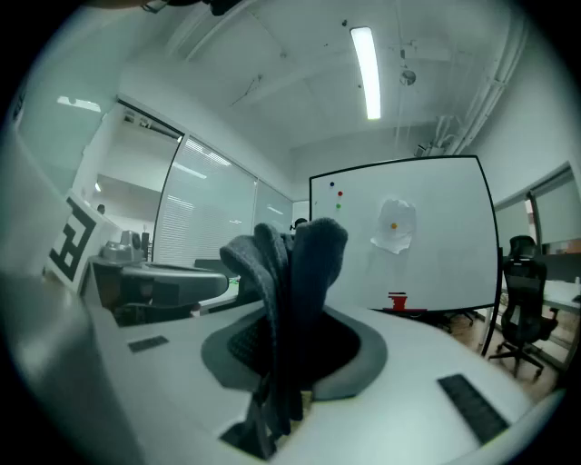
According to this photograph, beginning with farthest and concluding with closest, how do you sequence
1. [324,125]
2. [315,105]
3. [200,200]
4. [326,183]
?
[324,125], [315,105], [200,200], [326,183]

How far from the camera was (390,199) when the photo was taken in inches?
27.00

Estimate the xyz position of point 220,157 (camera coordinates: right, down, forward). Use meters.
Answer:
(-1.012, -1.019, 1.576)

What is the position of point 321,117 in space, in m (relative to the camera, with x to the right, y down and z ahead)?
(0.516, -2.264, 2.196)

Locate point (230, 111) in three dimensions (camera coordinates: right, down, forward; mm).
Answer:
(-1012, -1894, 1593)

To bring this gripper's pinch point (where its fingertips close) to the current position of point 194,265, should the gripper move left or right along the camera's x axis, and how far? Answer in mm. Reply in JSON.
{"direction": "left", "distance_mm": 1096}

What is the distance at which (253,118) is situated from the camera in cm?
203.0

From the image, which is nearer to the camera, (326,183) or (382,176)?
(382,176)

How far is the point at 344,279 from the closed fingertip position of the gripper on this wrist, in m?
0.762

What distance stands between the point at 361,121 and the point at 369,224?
9.007ft

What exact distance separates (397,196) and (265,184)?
2205 mm

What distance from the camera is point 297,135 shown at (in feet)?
8.938

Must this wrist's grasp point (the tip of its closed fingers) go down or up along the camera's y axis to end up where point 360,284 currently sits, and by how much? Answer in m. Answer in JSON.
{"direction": "down", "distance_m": 0.243}

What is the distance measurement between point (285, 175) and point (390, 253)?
2.869 metres

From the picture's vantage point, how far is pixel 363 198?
0.775 m

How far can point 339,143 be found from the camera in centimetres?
271.9

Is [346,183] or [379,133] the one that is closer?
[346,183]

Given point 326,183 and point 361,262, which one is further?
point 326,183

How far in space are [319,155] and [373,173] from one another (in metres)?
2.657

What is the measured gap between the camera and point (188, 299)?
0.101m

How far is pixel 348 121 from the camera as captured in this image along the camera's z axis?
219.9 cm

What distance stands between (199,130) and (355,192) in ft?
6.297

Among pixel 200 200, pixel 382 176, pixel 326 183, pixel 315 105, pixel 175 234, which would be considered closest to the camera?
pixel 382 176

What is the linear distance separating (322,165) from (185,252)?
10.012 ft

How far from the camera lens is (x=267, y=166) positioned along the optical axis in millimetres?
2454

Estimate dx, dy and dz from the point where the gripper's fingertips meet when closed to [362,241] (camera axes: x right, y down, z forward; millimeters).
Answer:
(397, -7, 643)

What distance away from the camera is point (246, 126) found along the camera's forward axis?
1922 mm
